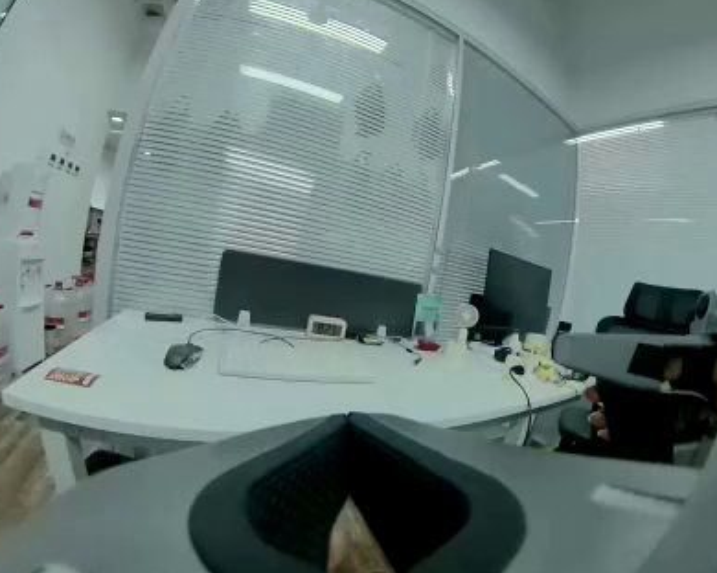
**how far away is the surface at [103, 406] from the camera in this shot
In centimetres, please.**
It's 30.6 centimetres away.

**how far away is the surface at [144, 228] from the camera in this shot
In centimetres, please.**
It's 75.2 centimetres away.

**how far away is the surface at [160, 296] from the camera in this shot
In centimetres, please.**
It's 79.9 centimetres away.

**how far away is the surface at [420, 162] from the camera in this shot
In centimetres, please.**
It's 117.0 centimetres away.

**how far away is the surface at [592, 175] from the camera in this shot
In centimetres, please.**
It's 164.1 centimetres away.

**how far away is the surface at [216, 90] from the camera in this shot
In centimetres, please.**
It's 78.1 centimetres away.

